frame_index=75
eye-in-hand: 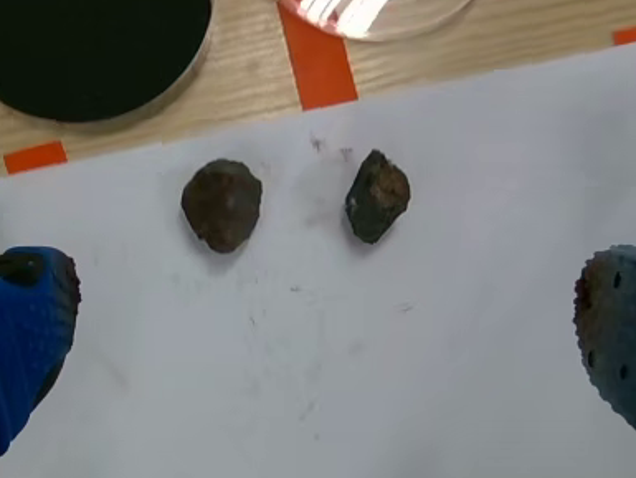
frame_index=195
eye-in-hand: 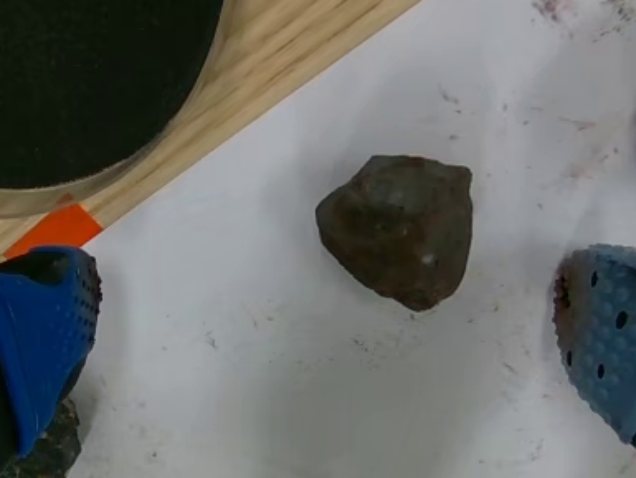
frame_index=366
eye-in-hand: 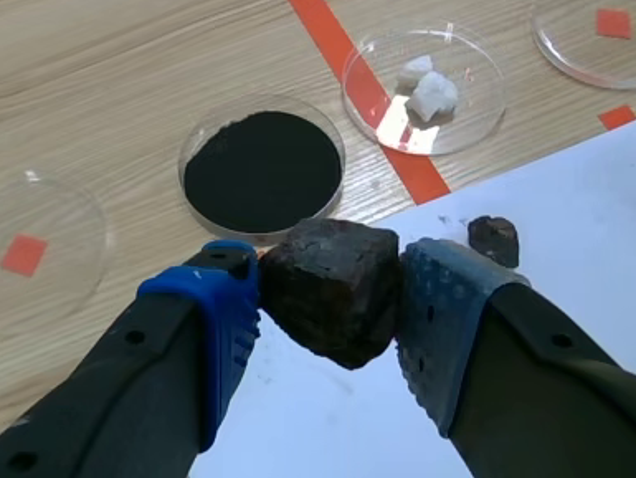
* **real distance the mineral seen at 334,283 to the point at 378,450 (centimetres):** 16.5
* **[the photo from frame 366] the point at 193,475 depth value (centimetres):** 27.4
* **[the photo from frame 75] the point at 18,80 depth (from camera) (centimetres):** 21.3
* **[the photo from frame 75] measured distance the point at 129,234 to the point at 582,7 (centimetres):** 18.1
